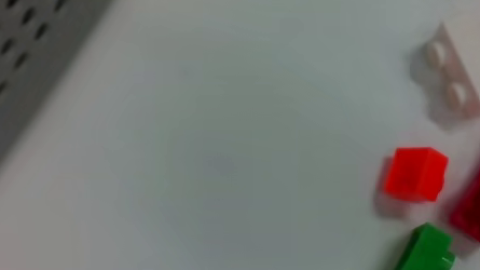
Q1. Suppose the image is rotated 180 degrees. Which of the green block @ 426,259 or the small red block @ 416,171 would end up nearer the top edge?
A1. the green block

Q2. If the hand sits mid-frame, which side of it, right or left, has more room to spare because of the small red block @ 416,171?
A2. left

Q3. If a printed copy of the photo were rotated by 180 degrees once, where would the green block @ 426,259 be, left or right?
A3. left

